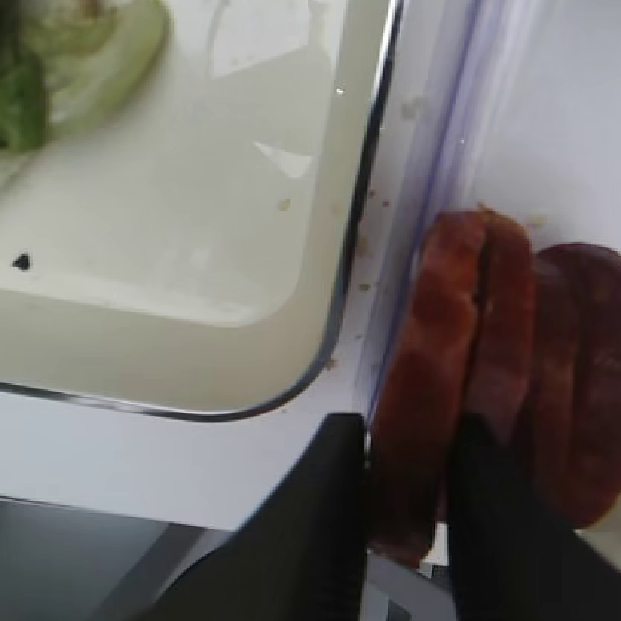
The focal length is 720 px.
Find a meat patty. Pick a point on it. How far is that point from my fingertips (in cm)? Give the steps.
Where the fingertips would meet: at (407, 472), depth ≈ 11.9 cm
Meat patty: at (419, 409), depth ≈ 10.7 cm
Forward = object depth - fingertip depth = 10.7 - 11.9 = -1.2 cm
Right of the fingertips ≈ 0.2 cm
Down from the fingertips ≈ -1.3 cm
Total distance = √(forward² + right² + down²) = √((-1.2)² + 0.2² + (-1.3)²) = 1.8 cm
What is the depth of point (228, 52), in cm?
15.2
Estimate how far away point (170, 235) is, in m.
0.171
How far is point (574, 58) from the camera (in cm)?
15.6
